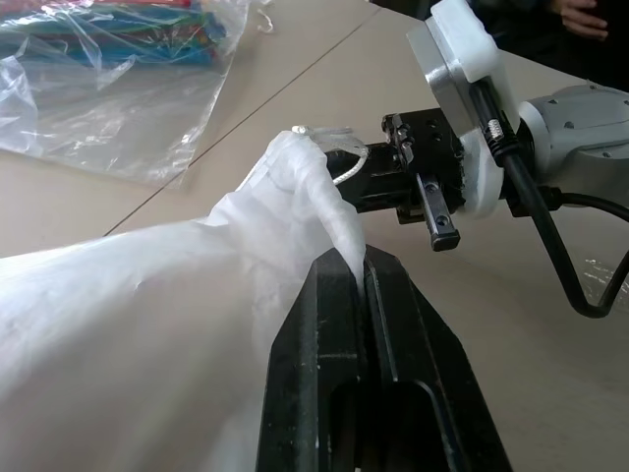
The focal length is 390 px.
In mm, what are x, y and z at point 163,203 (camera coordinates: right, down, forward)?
(-107, -25, 276)

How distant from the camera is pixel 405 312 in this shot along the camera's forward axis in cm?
6.7

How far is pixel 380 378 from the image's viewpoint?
2.40 inches

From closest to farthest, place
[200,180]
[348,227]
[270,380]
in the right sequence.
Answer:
[270,380] → [348,227] → [200,180]

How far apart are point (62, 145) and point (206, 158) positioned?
0.359 feet

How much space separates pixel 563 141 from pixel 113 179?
0.935 ft

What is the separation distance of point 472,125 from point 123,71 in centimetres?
31.1

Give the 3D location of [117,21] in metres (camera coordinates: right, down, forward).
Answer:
(-0.172, -0.191, 0.335)

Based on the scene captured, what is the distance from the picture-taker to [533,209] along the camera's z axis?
143mm

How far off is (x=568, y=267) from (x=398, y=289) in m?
0.112

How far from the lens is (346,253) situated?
81 mm

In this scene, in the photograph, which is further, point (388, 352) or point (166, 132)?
point (166, 132)

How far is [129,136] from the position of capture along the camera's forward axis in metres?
0.309

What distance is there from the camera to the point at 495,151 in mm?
145

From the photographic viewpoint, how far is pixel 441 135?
0.626ft

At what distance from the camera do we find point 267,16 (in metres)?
0.498

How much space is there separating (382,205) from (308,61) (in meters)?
0.296

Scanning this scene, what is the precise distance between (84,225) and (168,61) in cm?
19.1

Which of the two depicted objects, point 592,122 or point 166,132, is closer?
point 592,122

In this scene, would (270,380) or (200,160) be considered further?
(200,160)

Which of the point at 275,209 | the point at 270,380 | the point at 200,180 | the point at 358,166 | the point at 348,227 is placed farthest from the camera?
the point at 200,180

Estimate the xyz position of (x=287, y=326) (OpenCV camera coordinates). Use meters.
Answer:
(-0.005, 0.015, 0.067)

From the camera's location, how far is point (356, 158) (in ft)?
0.619
